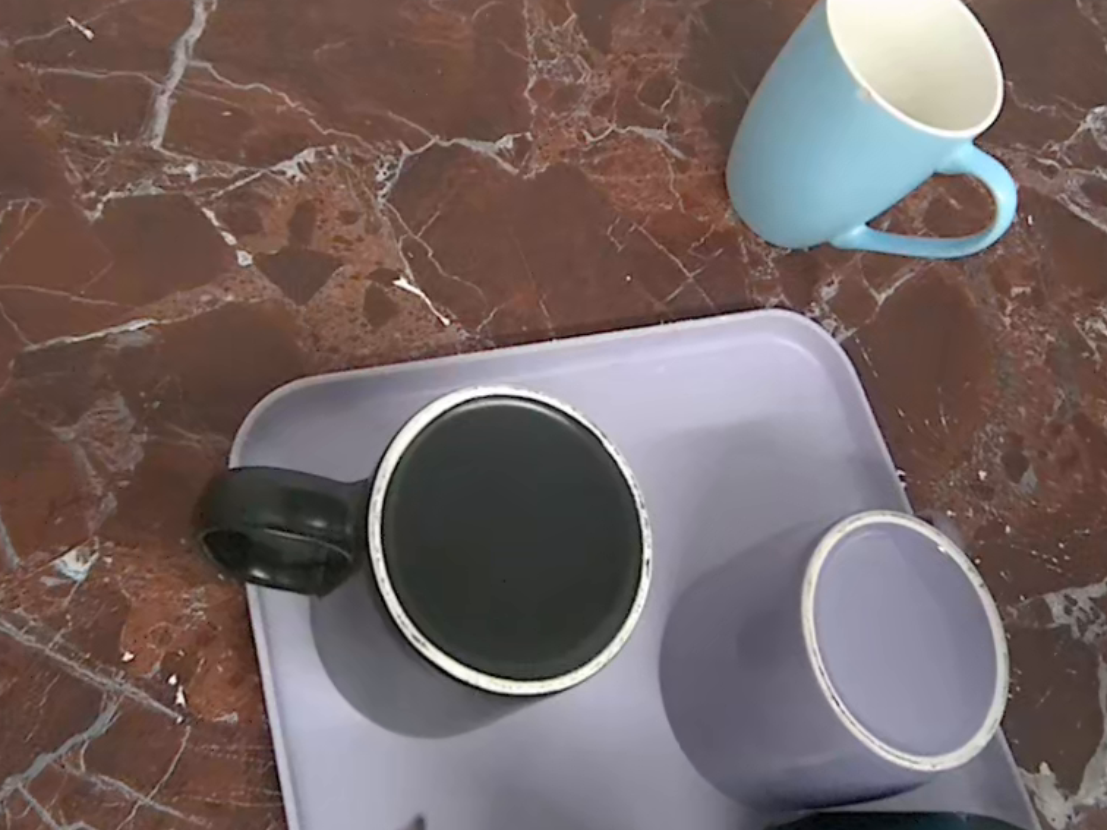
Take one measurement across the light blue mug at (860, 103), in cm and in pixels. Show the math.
Actual size ≈ 9.5 cm
Edge pixels: (755, 96), (996, 114)
Size in pixels = √((996 - 755)² + (114 - 96)²) = 242 px
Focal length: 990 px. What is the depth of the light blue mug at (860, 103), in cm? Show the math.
Depth = focal length · actual size / size in pixels = 990 · 9.5 / 242 = 38.9 cm
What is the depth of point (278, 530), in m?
0.259
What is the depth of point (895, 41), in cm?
42.9
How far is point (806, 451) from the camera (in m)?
0.425
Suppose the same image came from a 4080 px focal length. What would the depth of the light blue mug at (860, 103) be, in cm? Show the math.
Depth = focal length · actual size / size in pixels = 4080 · 9.5 / 242 = 160.2 cm
